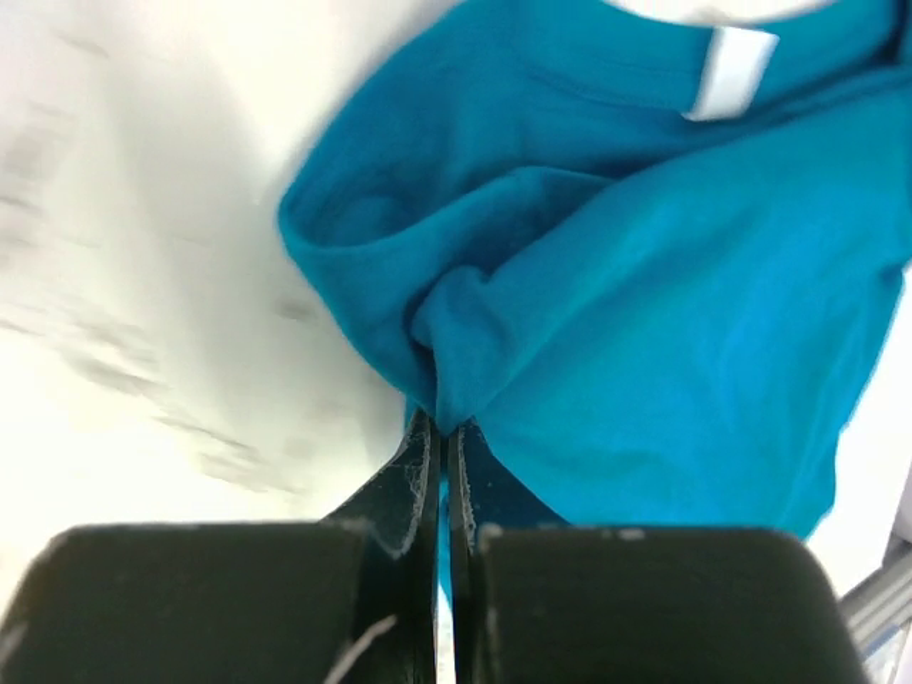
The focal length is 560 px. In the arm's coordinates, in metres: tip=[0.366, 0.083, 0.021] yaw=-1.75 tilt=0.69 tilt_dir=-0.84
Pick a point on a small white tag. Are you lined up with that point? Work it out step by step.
Small white tag: at (738, 53)
Going straight down, the gripper lands at: (434, 411)
Gap right in the image ≈ 0.094 m
Gap up in the image ≈ 0.094 m
Image right, in the arm's axes = (cos(yaw), sin(yaw)) = (cos(-1.75), sin(-1.75)) = (-0.178, -0.984)
Image up, in the arm's axes = (-sin(yaw), cos(yaw)) = (0.984, -0.178)
Move = gap right × image right + gap up × image up = 0.094 × (-0.178, -0.984) + 0.094 × (0.984, -0.178) = (0.076, -0.109) m
New position = tip + move = (0.366, 0.083) + (0.076, -0.109) = (0.442, -0.026) m
Length of the move = √(0.076² + (-0.109)²) = 0.133 m
Lined up (within 0.02 m)? 0.133 ≥ 0.02, so no
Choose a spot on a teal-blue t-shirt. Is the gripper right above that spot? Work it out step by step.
Teal-blue t-shirt: at (650, 292)
Going straight down, the gripper lands at: (434, 411)
Gap right in the image ≈ 0.068 m
Gap up in the image ≈ 0.027 m
Image right, in the arm's axes = (cos(yaw), sin(yaw)) = (cos(-1.75), sin(-1.75)) = (-0.178, -0.984)
Image up, in the arm's axes = (-sin(yaw), cos(yaw)) = (0.984, -0.178)
Move = gap right × image right + gap up × image up = 0.068 × (-0.178, -0.984) + 0.027 × (0.984, -0.178) = (0.014, -0.072) m
New position = tip + move = (0.366, 0.083) + (0.014, -0.072) = (0.380, 0.011) m
Length of the move = √(0.014² + (-0.072)²) = 0.073 m
Lined up (within 0.02 m)? 0.073 ≥ 0.02, so no
